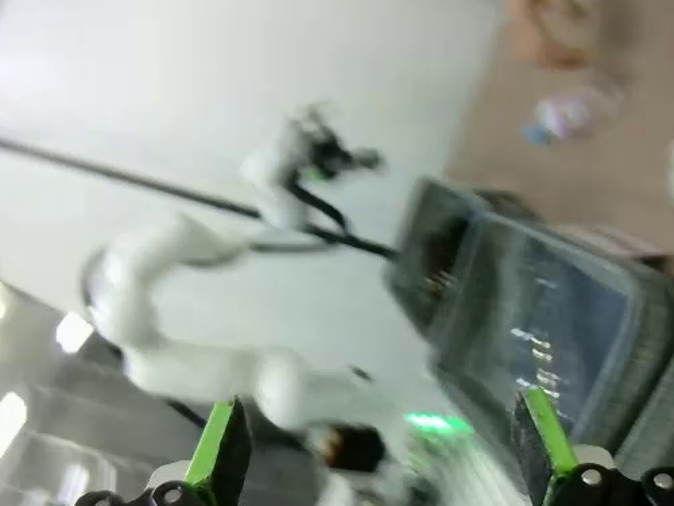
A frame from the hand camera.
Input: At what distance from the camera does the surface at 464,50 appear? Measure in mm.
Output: approximately 1364 millimeters
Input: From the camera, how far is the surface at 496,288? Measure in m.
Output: approximately 0.608 meters
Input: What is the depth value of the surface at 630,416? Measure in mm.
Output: approximately 328 millimeters
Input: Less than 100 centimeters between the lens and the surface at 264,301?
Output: no
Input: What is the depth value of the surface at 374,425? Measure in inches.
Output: approximately 36.8 inches
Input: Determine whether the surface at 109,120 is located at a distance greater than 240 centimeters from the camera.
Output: no
